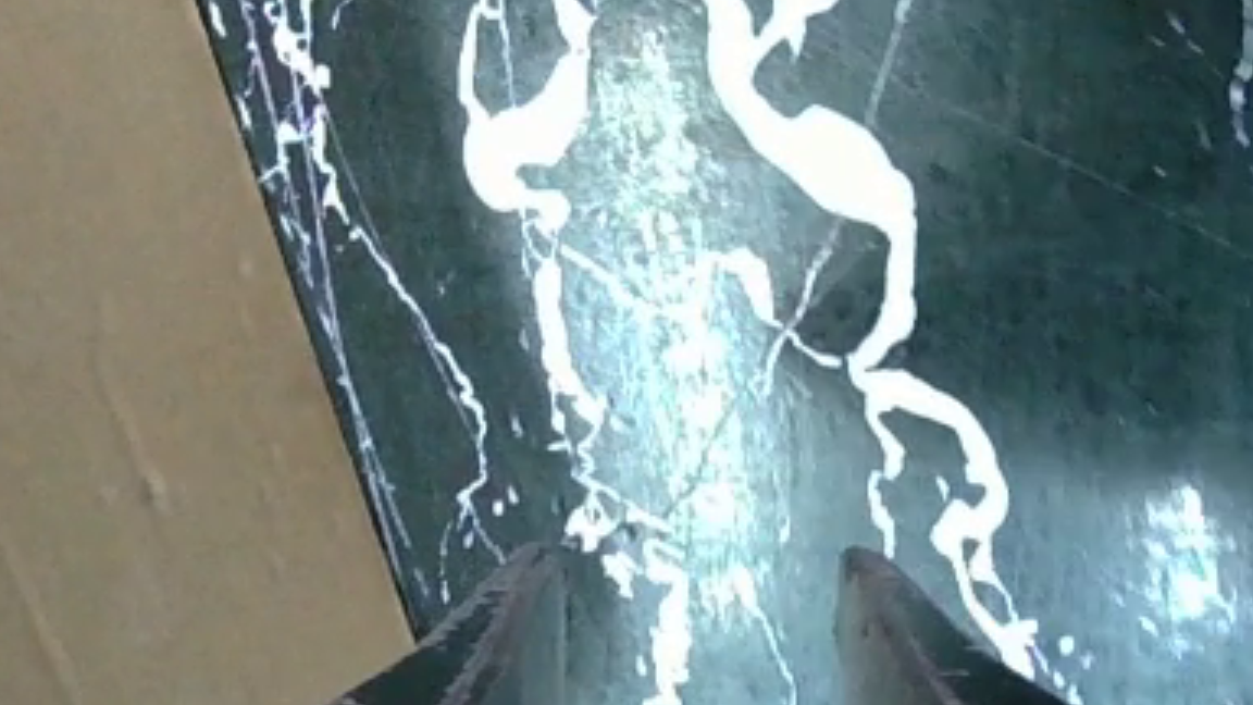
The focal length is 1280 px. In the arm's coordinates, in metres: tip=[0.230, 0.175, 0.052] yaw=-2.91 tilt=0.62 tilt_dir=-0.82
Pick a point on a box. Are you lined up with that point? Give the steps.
Box: pixel (14, 510)
Where the gripper would land if lowered straight down: (806, 465)
Error right in the image ≈ -0.080 m
Error up in the image ≈ 0.009 m (measured parallel to the ground, though from here the point appears below the landing spot)
Image right, in the arm's axes = (cos(yaw), sin(yaw)) = (cos(-2.91), sin(-2.91)) = (-0.973, -0.230)
Image up, in the arm's axes = (-sin(yaw), cos(yaw)) = (0.230, -0.973)
Move = error right × image right + error up × image up = -0.080 × (-0.973, -0.230) + 0.009 × (0.230, -0.973) = (0.080, 0.010) m
Goal = tip + move = (0.230, 0.175) + (0.080, 0.010) = (0.310, 0.185) m
Length of the move = √(0.080² + 0.010²) = 0.081 m
Lined up (within 0.02 m)? 0.081 ≥ 0.02, so no
